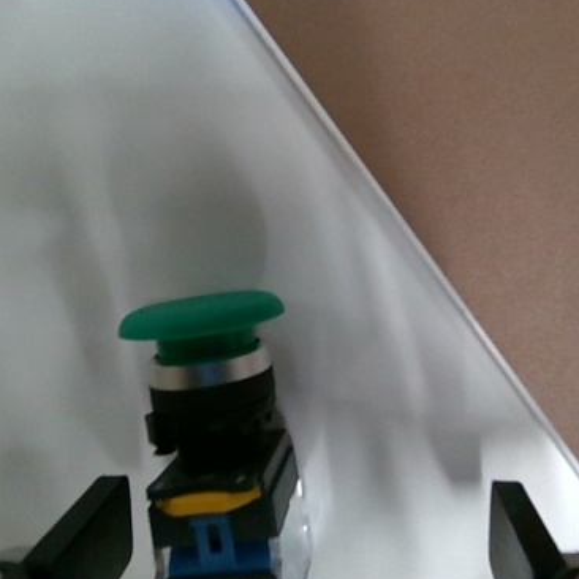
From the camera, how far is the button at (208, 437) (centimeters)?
13.7
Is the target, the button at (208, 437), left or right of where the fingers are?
left
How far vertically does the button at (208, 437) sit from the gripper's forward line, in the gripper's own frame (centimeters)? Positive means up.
2.6
